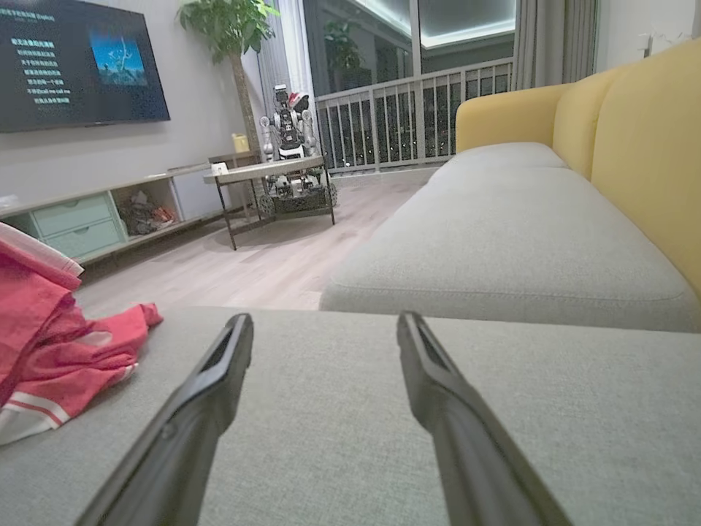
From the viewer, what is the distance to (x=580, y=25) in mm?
2500

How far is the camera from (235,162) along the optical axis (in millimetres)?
2693

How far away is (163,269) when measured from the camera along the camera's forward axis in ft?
6.336

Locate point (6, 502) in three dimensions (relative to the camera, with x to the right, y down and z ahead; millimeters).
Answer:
(-245, 173, 227)

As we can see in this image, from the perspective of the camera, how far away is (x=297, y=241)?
6.788ft

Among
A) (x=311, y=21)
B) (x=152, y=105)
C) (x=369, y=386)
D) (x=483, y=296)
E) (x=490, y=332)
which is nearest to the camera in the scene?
(x=369, y=386)

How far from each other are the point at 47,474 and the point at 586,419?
0.386 meters

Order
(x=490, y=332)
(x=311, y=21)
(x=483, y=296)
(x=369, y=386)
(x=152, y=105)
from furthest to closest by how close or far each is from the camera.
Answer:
(x=311, y=21)
(x=152, y=105)
(x=483, y=296)
(x=490, y=332)
(x=369, y=386)

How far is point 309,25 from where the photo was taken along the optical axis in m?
3.289

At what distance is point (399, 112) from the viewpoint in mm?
3269

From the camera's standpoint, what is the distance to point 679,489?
7.59 inches

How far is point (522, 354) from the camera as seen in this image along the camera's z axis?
319 mm

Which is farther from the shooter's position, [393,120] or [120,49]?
[393,120]

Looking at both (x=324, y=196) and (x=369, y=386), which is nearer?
(x=369, y=386)

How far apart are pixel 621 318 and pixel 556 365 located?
237mm

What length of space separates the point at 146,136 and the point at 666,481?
2847 millimetres

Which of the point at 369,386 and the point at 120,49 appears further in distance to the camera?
the point at 120,49

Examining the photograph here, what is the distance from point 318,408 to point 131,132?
263.2cm

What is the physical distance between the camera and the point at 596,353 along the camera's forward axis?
310 millimetres

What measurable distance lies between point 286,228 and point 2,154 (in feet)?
5.191

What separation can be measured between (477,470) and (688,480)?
21.8 cm

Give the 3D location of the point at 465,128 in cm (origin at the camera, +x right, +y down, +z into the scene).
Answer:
(72.6, -85.5, 233.8)

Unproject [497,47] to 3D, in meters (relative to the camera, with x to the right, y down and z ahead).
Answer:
(1.152, -1.689, 2.883)
